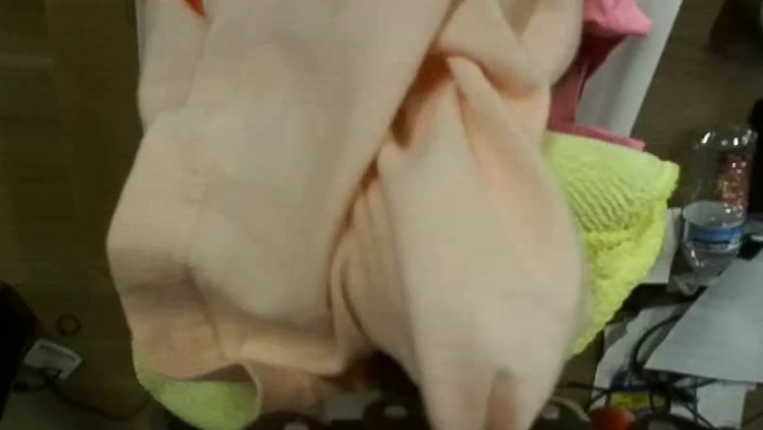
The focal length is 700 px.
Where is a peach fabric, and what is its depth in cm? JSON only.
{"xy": [283, 159], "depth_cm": 13.1}
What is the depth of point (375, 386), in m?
0.147
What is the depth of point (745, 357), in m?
1.000
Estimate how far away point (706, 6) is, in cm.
71.0
